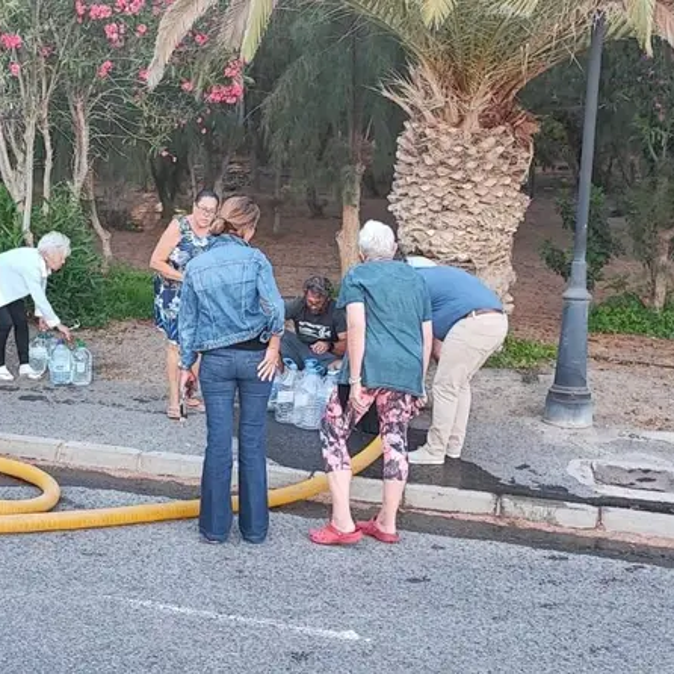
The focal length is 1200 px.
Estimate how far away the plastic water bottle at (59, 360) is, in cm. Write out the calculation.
Edges: (61, 340), (60, 386)
Actual size ≈ 37.5 cm
Apparent size = √((61 − 60)² + (386 − 340)²) = 46 px
Distance = focal length × actual size ÷ apparent size = 1200 × 37.5 ÷ 46 = 978.3 cm
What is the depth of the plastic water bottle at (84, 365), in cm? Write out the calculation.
Edges: (79, 338), (78, 386)
Actual size ≈ 39.3 cm
Apparent size = √((79 − 78)² + (386 − 338)²) = 48 px
Distance = focal length × actual size ÷ apparent size = 1200 × 39.3 ÷ 48 = 982.5 cm
